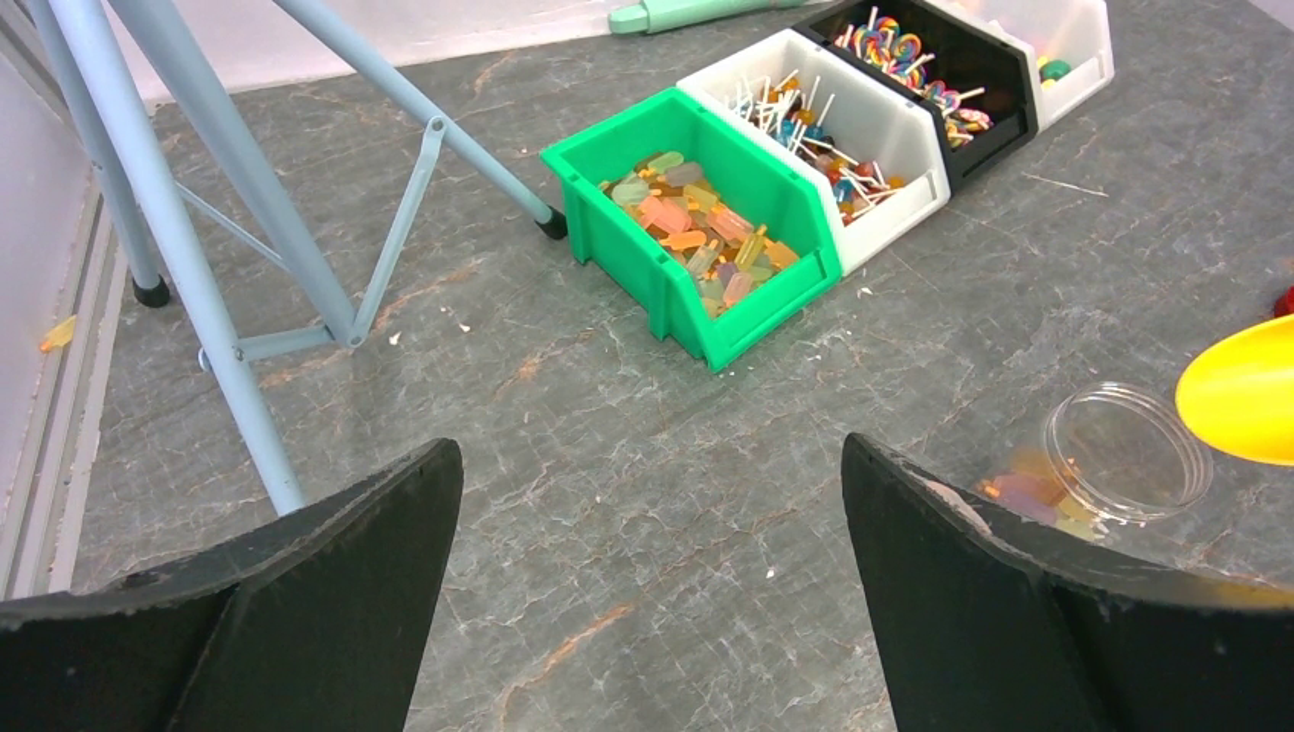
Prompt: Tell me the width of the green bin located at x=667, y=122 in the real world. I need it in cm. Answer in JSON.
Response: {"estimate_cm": 13.0}

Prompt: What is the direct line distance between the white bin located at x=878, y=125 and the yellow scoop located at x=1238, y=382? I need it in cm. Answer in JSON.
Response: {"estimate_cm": 30.7}

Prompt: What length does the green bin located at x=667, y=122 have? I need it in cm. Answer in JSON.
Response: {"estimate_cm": 18.5}

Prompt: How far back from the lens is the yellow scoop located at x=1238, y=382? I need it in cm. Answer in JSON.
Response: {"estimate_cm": 26.0}

